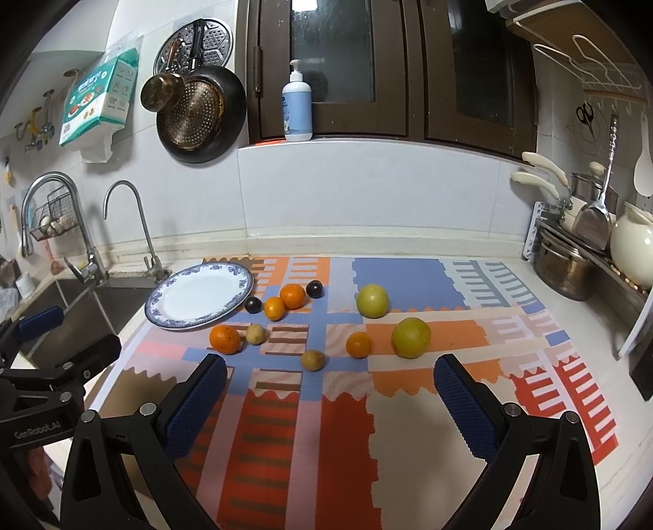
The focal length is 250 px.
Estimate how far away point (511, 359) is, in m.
0.273
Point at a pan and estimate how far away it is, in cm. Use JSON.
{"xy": [203, 126], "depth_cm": 38.1}
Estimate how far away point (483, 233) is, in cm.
53.2
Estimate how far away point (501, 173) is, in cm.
44.9
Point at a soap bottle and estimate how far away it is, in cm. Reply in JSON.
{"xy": [296, 94], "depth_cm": 39.4}
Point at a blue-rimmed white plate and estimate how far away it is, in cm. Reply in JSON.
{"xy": [198, 295], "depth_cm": 42.0}
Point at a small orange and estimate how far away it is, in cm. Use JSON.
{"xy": [359, 343], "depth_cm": 29.3}
